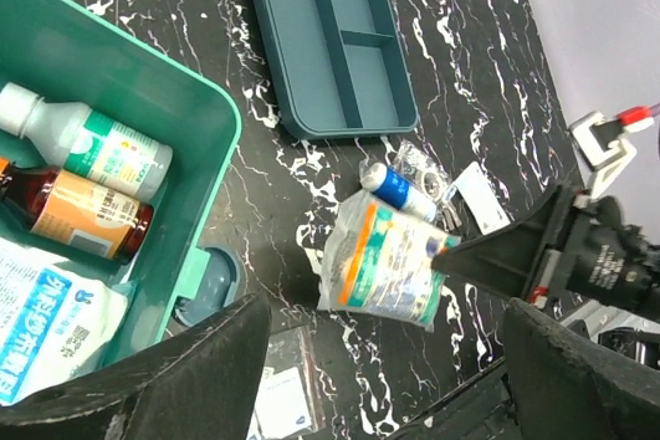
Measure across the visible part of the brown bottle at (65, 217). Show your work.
Physical size ≈ 4.0 cm
Edge pixels: (58, 240), (79, 178)
Size in the image = √((79 − 58)² + (240 − 178)²) = 65 px
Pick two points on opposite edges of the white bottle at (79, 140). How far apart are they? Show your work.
Physical size ≈ 4.1 cm
Edge pixels: (68, 170), (92, 110)
Size in the image = √((92 − 68)² + (170 − 110)²) = 65 px
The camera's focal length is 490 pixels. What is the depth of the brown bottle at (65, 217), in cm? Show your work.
Depth = focal length × physical size ÷ size in the image = 490 × 4.0 ÷ 65 = 30.2 cm
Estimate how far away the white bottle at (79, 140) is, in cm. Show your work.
Depth = focal length × physical size ÷ size in the image = 490 × 4.1 ÷ 65 = 30.9 cm
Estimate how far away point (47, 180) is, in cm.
28.6
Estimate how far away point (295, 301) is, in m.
0.426
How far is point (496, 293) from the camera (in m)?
0.393
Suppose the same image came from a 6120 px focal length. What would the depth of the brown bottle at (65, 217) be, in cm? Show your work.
Depth = focal length × physical size ÷ size in the image = 6120 × 4.0 ÷ 65 = 376.6 cm
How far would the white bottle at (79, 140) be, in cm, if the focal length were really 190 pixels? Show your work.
Depth = focal length × physical size ÷ size in the image = 190 × 4.1 ÷ 65 = 12.0 cm
